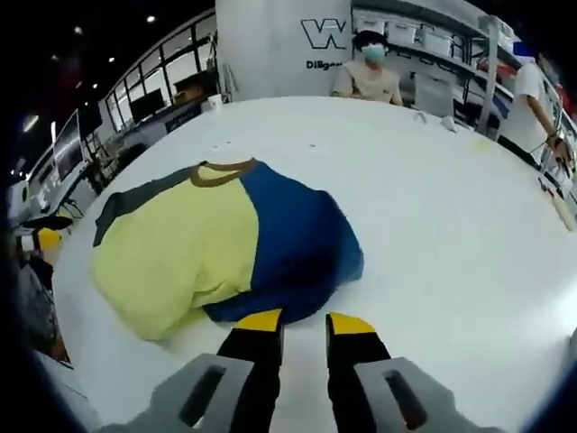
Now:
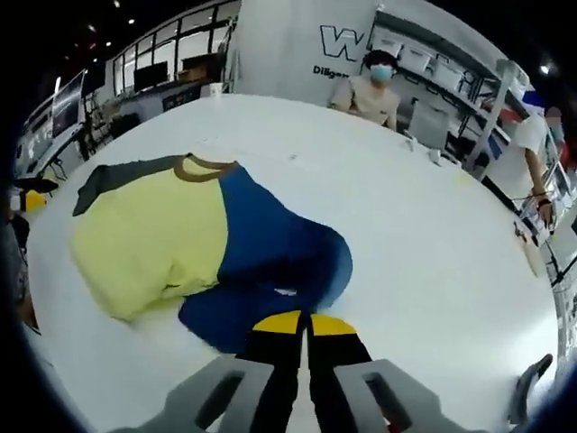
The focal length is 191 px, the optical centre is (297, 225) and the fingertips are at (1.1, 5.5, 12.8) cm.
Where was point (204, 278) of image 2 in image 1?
[236, 280]
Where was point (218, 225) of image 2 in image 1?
[247, 220]
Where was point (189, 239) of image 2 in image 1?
[218, 241]
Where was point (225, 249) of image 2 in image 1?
[261, 243]
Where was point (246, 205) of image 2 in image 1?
[273, 196]
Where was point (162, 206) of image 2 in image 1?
[184, 215]
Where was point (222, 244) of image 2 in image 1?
[256, 240]
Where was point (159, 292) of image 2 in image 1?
[189, 303]
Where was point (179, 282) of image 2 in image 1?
[208, 287]
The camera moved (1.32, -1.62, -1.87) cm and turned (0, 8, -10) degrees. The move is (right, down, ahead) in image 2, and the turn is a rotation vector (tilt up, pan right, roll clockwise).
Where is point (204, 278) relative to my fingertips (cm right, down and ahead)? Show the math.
In image 1: (236, 280)
Lens distortion: too large to triangulate
Depth by eye: about 17.2 cm
Right of the camera: about -9.5 cm
Down from the camera: about 5.4 cm
Offset = (right, down, depth) - fingertips = (-9.5, 5.4, 17.2) - (1.1, 5.5, 12.8) = (-10.6, -0.1, 4.4) cm
Would the fingertips close on that exact spot? no
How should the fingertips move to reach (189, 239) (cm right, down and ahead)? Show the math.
In image 1: (218, 241)
Lens distortion: too large to triangulate
Depth by eye: about 20.4 cm
Right of the camera: about -13.1 cm
Down from the camera: about 1.7 cm
Offset = (right, down, depth) - fingertips = (-13.1, 1.7, 20.4) - (1.1, 5.5, 12.8) = (-14.2, -3.8, 7.6) cm
Would the fingertips close on that exact spot? no
